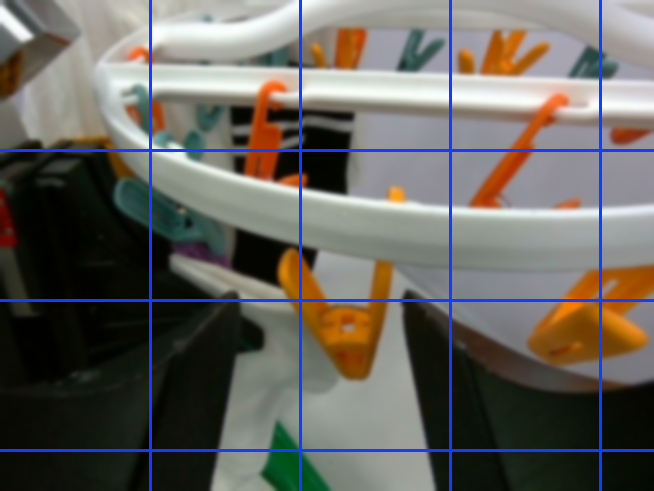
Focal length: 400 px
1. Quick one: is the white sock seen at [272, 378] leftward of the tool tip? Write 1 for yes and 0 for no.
1
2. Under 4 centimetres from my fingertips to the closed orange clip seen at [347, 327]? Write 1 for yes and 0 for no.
1
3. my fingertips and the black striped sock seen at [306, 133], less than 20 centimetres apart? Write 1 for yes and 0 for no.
0
